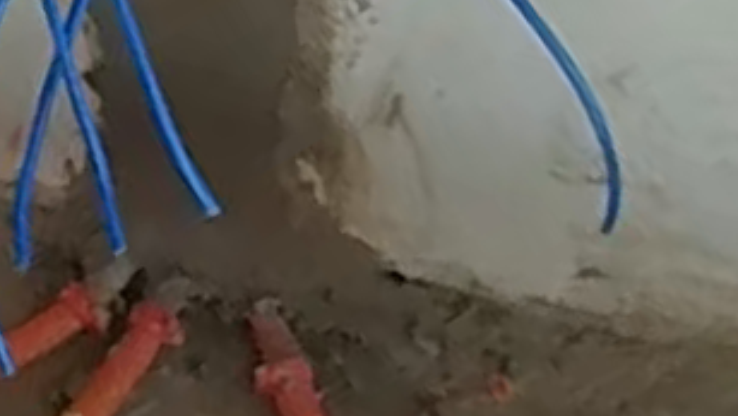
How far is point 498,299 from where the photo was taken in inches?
28.97

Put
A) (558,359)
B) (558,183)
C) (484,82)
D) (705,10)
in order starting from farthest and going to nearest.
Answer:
(558,359), (558,183), (484,82), (705,10)

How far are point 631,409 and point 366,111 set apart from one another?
259mm

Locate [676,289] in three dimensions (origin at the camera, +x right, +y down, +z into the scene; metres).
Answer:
(0.144, 0.038, 0.693)

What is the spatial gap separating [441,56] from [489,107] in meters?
0.038

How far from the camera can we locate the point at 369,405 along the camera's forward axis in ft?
2.528

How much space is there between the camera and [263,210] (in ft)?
2.499

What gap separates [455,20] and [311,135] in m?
0.127

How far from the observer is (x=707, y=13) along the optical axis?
0.464 m

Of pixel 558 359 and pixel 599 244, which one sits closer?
pixel 599 244

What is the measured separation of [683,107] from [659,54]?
3.5 centimetres

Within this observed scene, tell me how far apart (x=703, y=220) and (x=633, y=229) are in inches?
1.53

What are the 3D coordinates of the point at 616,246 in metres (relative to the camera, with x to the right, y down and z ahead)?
(0.111, 0.017, 0.662)

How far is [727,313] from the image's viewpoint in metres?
0.704

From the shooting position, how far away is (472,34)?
50.4 centimetres

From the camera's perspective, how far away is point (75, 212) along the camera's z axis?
0.764 meters

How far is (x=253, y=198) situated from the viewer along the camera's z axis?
29.99 inches

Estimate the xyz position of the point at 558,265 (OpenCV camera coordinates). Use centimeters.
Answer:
(9.0, 2.7, 69.5)

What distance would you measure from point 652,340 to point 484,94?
255mm

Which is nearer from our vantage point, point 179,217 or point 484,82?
point 484,82

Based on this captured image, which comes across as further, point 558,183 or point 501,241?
point 501,241

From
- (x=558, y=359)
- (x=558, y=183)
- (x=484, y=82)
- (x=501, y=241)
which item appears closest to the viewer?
(x=484, y=82)

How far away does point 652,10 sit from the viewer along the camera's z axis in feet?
1.531
